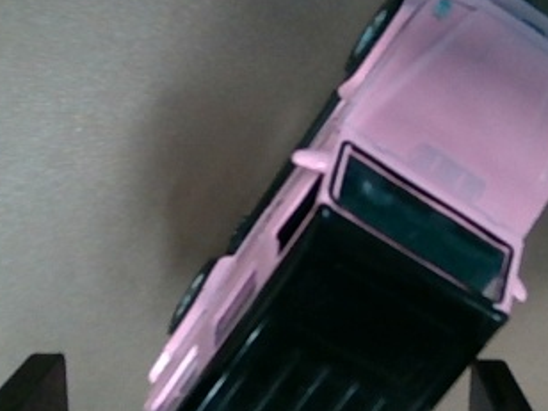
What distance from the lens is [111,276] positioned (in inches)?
7.41

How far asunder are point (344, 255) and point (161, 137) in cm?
6.8

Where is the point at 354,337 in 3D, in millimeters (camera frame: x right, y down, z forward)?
(15, 24, 131)

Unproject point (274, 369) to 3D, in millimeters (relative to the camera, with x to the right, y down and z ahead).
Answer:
(0, 30, 135)

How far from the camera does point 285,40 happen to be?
0.532 ft

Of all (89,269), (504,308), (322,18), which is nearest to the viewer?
(504,308)

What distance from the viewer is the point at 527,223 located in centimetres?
13.9

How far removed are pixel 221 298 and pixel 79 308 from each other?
0.06 m

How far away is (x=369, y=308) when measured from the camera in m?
0.13

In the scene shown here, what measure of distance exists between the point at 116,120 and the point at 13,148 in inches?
1.09

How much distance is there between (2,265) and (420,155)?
0.12 meters

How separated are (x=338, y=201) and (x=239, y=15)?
60mm

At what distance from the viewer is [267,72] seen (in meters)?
0.17

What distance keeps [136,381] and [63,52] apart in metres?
0.09

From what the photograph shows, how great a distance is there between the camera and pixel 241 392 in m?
0.14

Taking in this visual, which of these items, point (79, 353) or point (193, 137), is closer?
point (193, 137)

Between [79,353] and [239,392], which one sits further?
[79,353]

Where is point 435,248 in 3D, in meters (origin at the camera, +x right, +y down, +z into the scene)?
(0.030, 0.008, 0.128)

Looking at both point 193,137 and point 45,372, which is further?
point 193,137

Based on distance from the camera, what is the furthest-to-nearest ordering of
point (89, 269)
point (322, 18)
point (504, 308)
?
point (89, 269) > point (322, 18) > point (504, 308)

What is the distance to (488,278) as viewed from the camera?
0.426 ft

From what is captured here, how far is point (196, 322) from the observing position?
0.532 feet

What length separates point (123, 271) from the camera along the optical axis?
0.615ft
